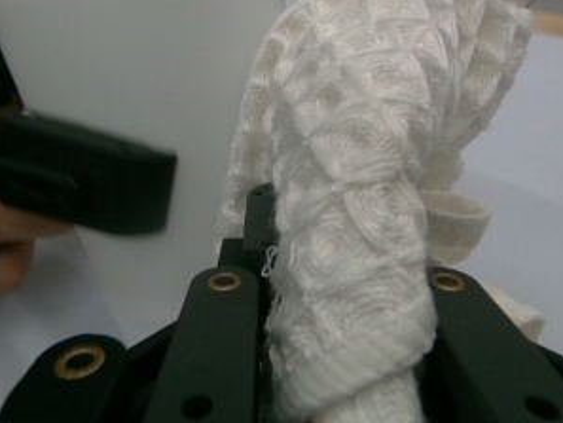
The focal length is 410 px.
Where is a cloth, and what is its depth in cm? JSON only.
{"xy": [361, 215], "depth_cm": 6.4}
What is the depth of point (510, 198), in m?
0.22
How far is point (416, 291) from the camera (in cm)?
6.1
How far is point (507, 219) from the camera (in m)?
0.21
